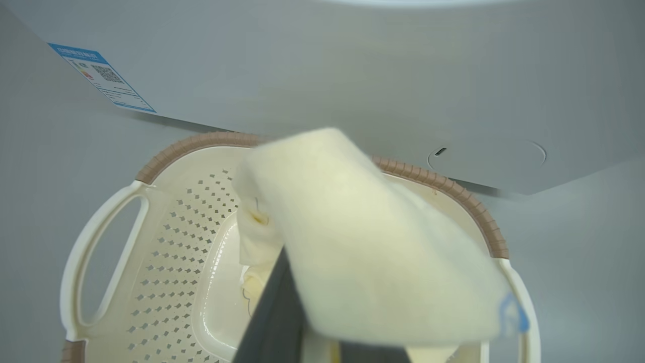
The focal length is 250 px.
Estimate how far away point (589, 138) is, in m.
0.18
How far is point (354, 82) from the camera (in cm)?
19.7
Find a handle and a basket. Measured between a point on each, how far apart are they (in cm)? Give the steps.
Handle: at (131, 192), depth ≈ 19.1 cm
Basket: at (151, 325), depth ≈ 22.8 cm
Offset across the image ≈ 12.9 cm
Depth offset = 22.8 − 19.1 = 3.7 cm
Straight-line distance = √(offset across the image² + depth offset²) = √(12.9² + 3.7²) = 13.4 cm
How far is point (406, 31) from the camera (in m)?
0.15
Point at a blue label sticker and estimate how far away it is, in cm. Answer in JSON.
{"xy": [88, 62], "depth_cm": 26.3}
